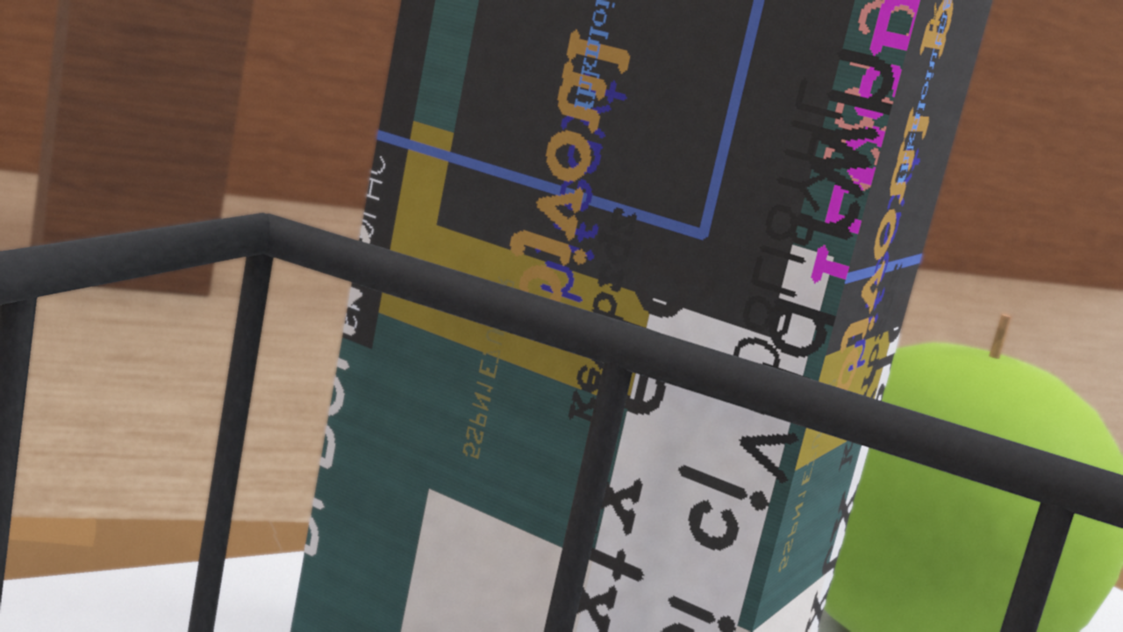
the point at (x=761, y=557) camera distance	8.2 in.
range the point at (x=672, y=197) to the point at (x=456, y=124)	1.6 in.
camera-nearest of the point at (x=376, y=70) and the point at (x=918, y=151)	The point at (x=918, y=151).
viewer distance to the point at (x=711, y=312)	8.2 in.
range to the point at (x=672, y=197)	8.3 in.
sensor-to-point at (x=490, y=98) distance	8.8 in.
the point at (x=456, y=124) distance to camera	9.0 in.
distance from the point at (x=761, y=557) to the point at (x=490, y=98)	3.3 in.
